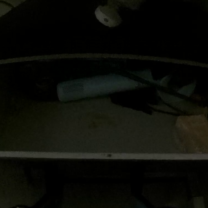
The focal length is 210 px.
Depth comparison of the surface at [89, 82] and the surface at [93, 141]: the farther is the surface at [89, 82].
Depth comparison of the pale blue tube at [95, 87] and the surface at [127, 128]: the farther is the pale blue tube at [95, 87].
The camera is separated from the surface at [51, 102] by 298 millimeters.
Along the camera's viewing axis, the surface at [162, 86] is 306 millimeters out.
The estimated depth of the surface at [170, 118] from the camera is 304 millimeters.
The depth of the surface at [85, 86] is 305 millimeters.
